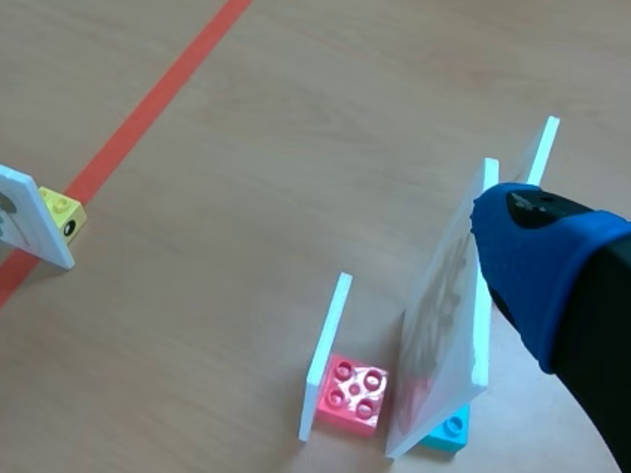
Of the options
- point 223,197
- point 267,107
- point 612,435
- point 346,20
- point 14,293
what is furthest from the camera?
point 346,20

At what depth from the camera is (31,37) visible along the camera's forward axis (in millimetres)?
474

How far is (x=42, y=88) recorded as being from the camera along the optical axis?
444mm

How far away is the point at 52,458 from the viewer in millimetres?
308

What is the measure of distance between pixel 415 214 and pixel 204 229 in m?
0.144

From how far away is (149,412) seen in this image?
1.063ft

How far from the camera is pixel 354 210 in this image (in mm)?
402

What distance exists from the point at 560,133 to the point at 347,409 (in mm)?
278

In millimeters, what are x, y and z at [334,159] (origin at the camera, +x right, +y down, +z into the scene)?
(13, -56, 424)

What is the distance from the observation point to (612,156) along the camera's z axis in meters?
0.442

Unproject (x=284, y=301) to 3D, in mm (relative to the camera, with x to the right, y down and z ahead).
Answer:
(-19, 40, 364)

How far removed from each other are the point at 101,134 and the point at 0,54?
13.4cm

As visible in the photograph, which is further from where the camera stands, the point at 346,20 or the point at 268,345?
the point at 346,20

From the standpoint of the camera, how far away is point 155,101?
17.42 inches

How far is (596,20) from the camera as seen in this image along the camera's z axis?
528 millimetres

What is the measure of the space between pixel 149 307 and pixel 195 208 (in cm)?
7.5

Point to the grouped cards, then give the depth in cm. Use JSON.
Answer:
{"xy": [439, 313], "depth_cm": 25.7}

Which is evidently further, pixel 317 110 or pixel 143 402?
pixel 317 110
